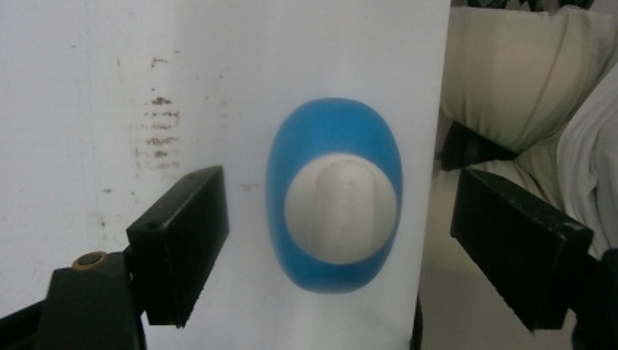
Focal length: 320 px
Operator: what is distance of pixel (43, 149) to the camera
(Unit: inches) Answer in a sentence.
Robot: From the lens, pixel (43, 149) is about 10.9 inches away.
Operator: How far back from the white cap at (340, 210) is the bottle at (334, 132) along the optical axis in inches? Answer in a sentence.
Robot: The offset in depth of the bottle at (334, 132) relative to the white cap at (340, 210) is 1.0 inches.
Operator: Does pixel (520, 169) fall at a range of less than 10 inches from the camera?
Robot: No
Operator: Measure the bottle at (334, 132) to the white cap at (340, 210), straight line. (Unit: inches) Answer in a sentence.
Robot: The real-world distance between the bottle at (334, 132) and the white cap at (340, 210) is approximately 1.4 inches.
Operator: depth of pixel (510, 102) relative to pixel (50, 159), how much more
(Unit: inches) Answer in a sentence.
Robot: Subtracting the depth of pixel (50, 159) from that of pixel (510, 102) gives 4.4 inches.
